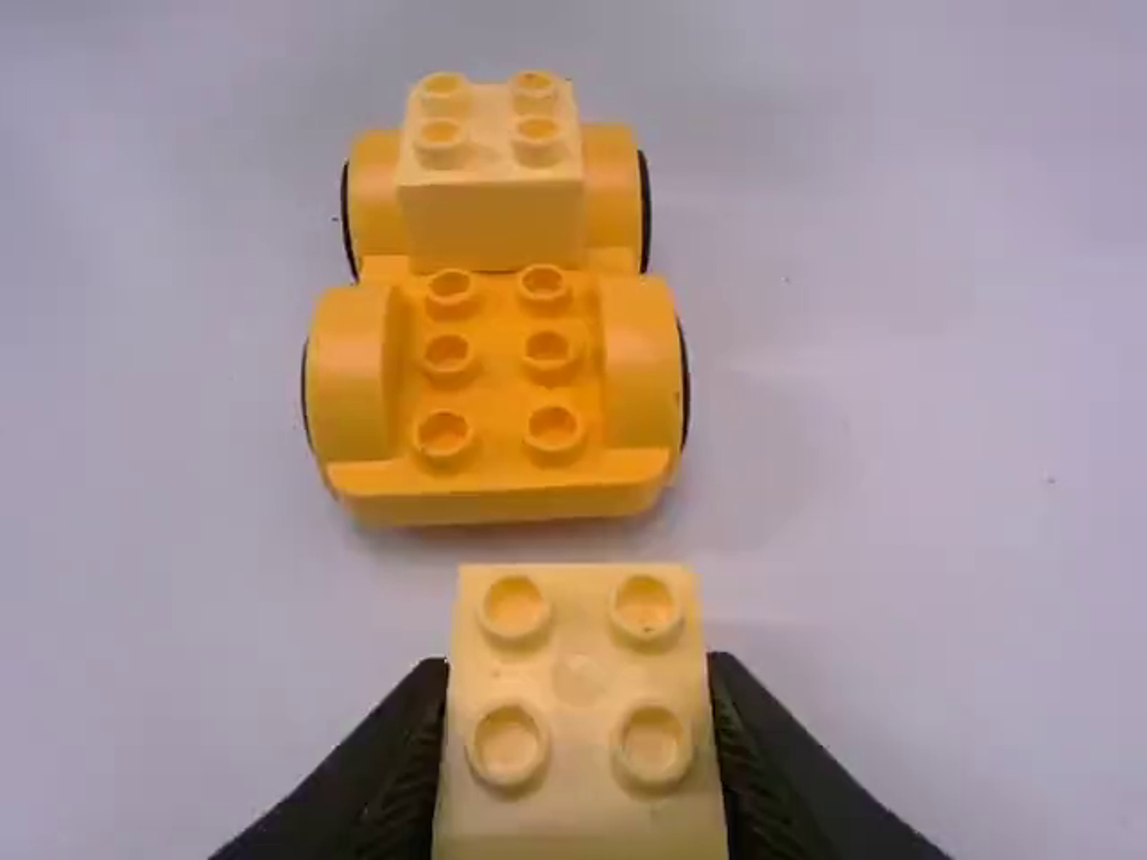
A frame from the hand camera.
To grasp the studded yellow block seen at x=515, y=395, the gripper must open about 5.5 centimetres.
